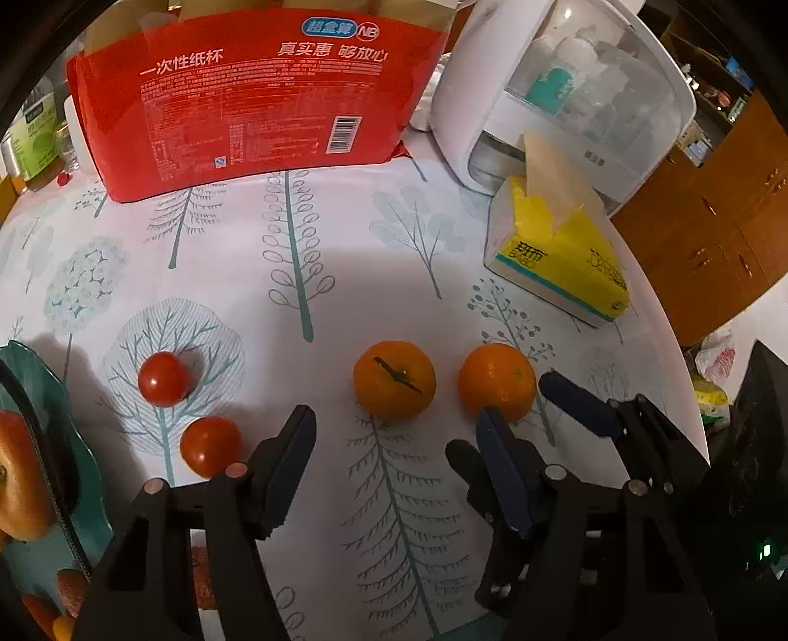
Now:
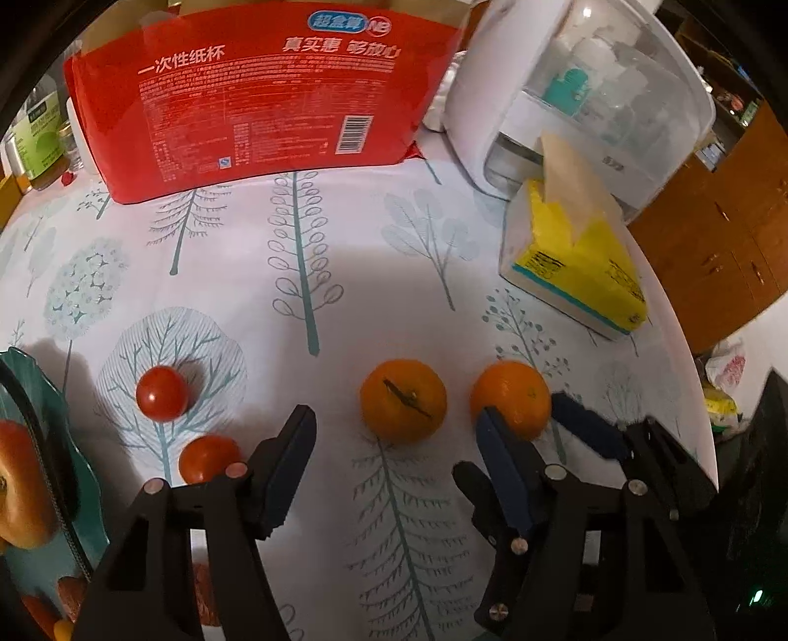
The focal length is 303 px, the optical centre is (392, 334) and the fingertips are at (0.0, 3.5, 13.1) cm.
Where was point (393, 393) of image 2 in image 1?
[385, 369]
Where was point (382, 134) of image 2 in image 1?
[370, 134]
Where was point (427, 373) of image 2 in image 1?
[416, 353]
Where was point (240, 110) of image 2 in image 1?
[236, 111]
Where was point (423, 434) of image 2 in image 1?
[415, 410]
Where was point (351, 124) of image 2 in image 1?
[341, 125]
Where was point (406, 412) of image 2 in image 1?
[397, 389]
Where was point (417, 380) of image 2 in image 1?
[407, 359]
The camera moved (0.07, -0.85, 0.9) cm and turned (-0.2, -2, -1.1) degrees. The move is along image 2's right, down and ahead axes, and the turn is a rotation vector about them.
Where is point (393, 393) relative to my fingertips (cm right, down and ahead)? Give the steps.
Same point in image 1: (385, 369)
Lens distortion: small
With the camera's turn undone = (385, 369) rotated by (0.2, 2, 1.1) degrees = (395, 368)
Shift in y = 368 - 393 = -25 px
Pixels from centre = 368 - 334 = 34 px
Depth = (focal length · move down - pixels from centre · move ahead) / shift = (303 · (-0.85) - 34 · 0.9) / (-25) = (-257.55 - 30.6) / (-25) = -288.15 / (-25) = 11.5 cm
Right of the camera = (x - centre x) · depth / focal length = (393 - 392) · 11.5 / 303 = 0.0 cm
Down from the camera = (y - centre y) · depth / focal length = (393 - 334) · 11.5 / 303 = 2.2 cm
Offset = (right, down, depth) - fingertips = (0.0, 2.2, 11.5) - (0.0, 3.5, 13.1) = (0.0, -1.3, -1.6) cm
Between the fingers? maybe
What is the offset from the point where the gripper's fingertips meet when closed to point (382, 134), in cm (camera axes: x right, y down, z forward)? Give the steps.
Same point in image 1: (370, 134)
Lens distortion: too large to triangulate
Estimated depth ≈ 20.6 cm
Right of the camera ≈ -0.7 cm
Down from the camera ≈ -16.1 cm
Offset = (right, down, depth) - fingertips = (-0.7, -16.1, 20.6) - (0.0, 3.5, 13.1) = (-0.7, -19.6, 7.5) cm
Between the fingers? no
